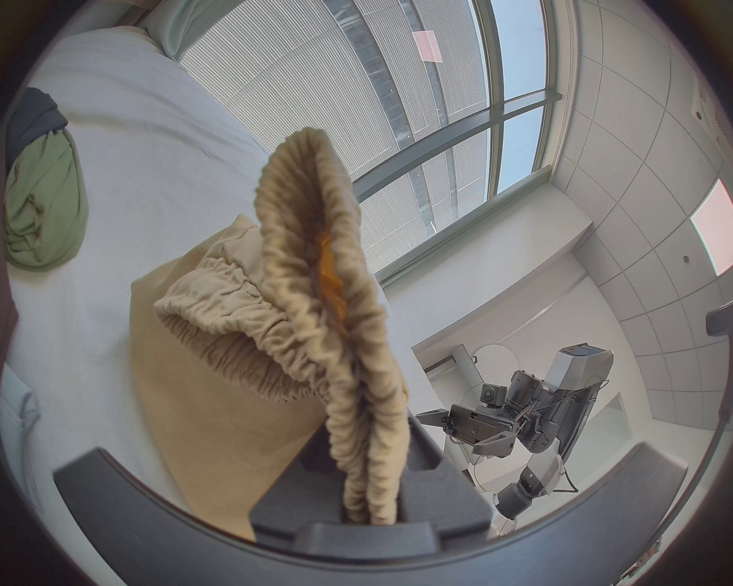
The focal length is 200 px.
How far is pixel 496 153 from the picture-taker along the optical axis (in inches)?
57.49

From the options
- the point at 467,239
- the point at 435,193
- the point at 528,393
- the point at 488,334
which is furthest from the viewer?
the point at 488,334

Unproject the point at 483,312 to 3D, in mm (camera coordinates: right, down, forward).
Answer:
(1410, 230, 2157)

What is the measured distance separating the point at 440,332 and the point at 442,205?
1.303 metres

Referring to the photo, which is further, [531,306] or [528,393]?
[531,306]

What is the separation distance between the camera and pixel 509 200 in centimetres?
181.2

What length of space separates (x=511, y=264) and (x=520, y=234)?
0.378 m

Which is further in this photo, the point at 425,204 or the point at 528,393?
the point at 425,204

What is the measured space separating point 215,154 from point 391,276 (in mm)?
1883

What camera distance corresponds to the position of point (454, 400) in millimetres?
2229

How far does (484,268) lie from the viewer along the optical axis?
6.129 ft

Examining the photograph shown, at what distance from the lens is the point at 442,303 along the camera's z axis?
196.6 centimetres

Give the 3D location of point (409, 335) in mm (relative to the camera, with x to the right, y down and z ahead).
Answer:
(454, 439, 2016)

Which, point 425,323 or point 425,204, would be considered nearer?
point 425,204

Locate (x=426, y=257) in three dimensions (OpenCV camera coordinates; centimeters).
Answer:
(64.7, -38.4, 205.6)

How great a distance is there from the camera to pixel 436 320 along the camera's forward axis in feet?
6.433

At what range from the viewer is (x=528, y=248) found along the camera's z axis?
5.652 ft

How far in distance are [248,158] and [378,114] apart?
0.928 m

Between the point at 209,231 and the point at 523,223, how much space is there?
8.522 ft

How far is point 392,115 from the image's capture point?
98.8 centimetres

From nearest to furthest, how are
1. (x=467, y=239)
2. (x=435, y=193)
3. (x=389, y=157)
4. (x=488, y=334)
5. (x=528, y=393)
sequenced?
(x=528, y=393) → (x=389, y=157) → (x=435, y=193) → (x=467, y=239) → (x=488, y=334)

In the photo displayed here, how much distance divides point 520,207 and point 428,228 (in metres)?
1.160

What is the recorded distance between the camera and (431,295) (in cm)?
201.7
